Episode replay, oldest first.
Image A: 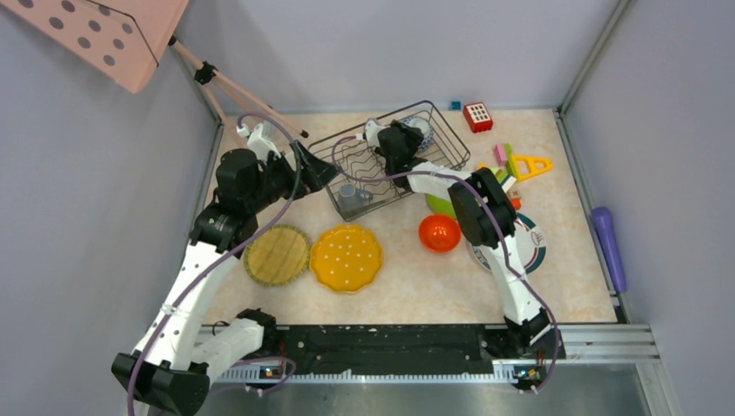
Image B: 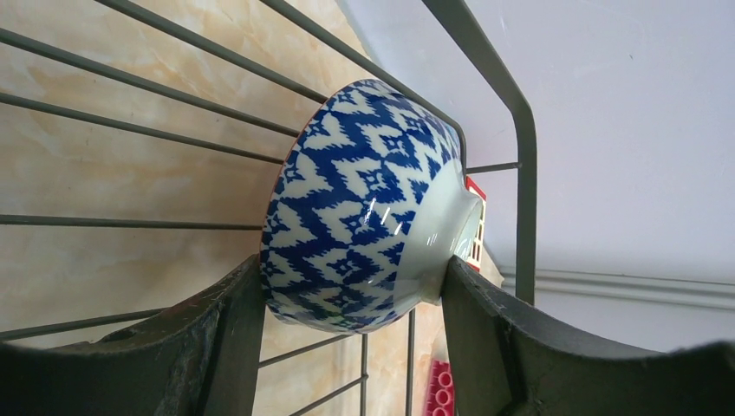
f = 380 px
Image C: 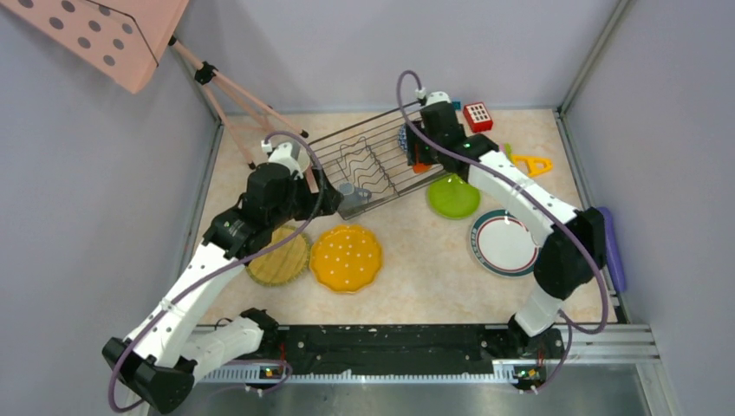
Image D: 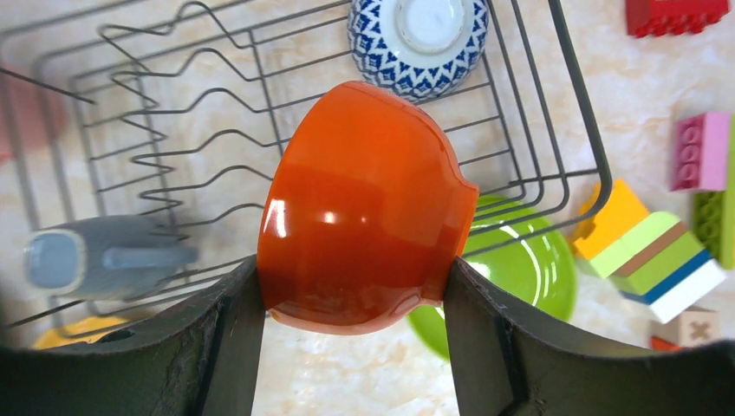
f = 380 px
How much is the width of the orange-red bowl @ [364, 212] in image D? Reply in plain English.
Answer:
Side to side, the width of the orange-red bowl @ [364, 212] in image D is about 7.0 centimeters.
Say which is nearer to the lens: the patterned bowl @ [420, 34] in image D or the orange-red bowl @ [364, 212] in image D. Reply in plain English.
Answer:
Of the orange-red bowl @ [364, 212] in image D and the patterned bowl @ [420, 34] in image D, the one nearer the lens is the orange-red bowl.
